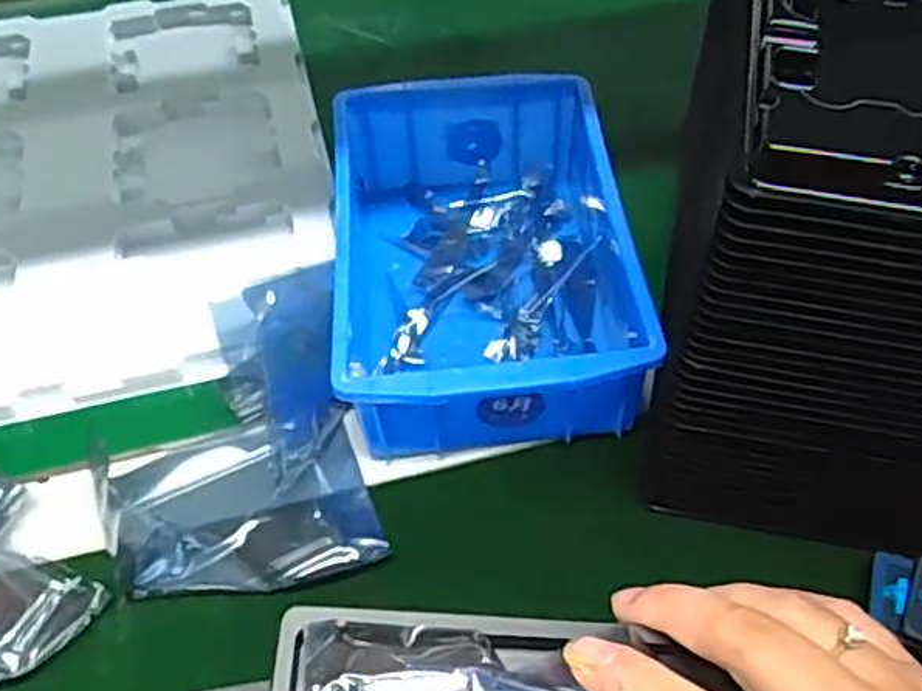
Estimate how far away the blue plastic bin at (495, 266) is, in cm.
42.0
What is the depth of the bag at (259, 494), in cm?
37.3
